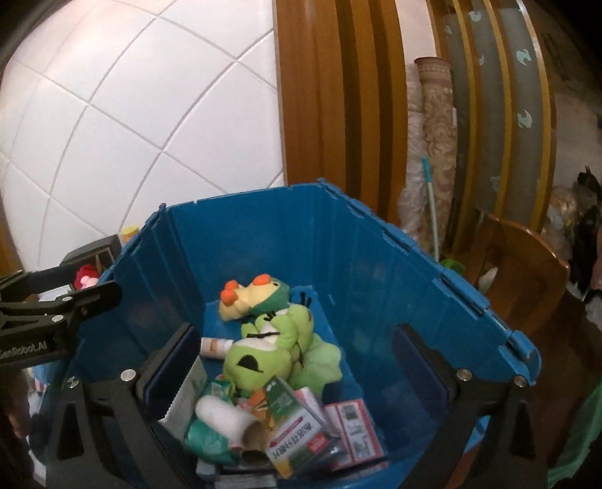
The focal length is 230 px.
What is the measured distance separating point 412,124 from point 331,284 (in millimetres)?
754

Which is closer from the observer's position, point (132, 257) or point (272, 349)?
point (132, 257)

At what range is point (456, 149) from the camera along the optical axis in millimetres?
786

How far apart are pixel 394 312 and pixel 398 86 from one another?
825mm

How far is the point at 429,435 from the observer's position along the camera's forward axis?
181 mm

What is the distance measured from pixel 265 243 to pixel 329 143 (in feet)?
1.285

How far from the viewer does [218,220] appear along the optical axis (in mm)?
535

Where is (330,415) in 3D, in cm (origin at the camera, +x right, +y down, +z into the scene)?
(5.3, 23.9, 29.1)

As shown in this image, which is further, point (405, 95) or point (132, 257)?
point (405, 95)

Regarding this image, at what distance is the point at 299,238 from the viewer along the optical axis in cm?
60.5

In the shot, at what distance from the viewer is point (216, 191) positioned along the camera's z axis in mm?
798

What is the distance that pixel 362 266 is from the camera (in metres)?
0.360

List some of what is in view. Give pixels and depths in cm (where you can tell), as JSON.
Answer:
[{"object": "rolled rug", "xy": [437, 151], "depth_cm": 79.7}, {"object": "green frog plush", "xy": [263, 350], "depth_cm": 34.9}, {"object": "deep blue crate", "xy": [376, 263], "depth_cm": 31.7}, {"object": "white roll", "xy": [222, 414], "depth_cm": 23.4}, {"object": "wooden chair", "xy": [527, 271]}]

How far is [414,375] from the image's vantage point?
79mm

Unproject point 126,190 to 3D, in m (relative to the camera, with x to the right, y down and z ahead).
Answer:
(-0.633, -0.250, 0.675)

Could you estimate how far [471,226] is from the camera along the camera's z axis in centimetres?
98.3

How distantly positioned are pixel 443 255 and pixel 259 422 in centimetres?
128.1

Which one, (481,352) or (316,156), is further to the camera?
(316,156)
